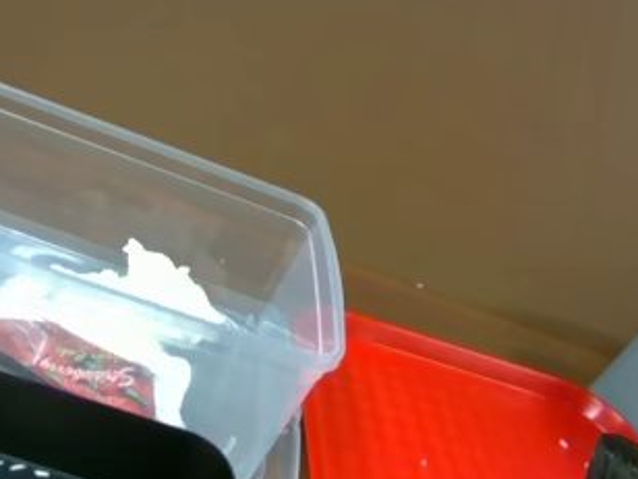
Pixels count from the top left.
- What's the z-distance of the point at (624,378) from the camera (centimetres)? Just the number.
= 60.2
- Along the viewing direction, how far away is the point at (206,17) (centimetres)? Just the number.
= 55.0
- From the camera, how far is the point at (251,40) (centimetres)? Just the number.
= 56.2
- Tell me how far into the scene the point at (148,113) sits, measured from the camera. (in centimetres) Just the number.
= 58.2
- what depth is the point at (392,208) at
(in centimetres) Just the number.
= 64.4
- Need depth of the point at (81,173) from the camera. (in centimetres) Just the number.
= 43.6
- If I'm looking through this camera, how far away is the point at (284,146) (centimetres)? Just the number.
= 60.7
